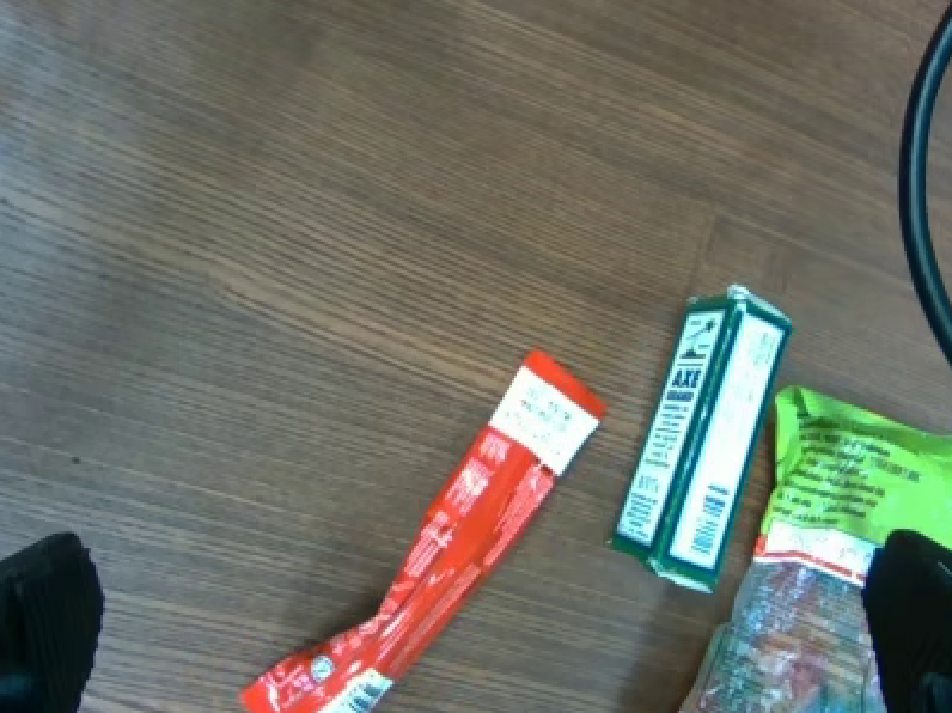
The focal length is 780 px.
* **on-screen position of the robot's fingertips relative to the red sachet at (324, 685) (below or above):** Above
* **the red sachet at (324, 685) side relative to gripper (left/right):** Left
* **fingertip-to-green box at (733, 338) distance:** 7.3 in
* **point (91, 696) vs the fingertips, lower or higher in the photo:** Lower
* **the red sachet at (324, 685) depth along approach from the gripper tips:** 3.5 in
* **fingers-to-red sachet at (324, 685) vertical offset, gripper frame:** 5.4 in down
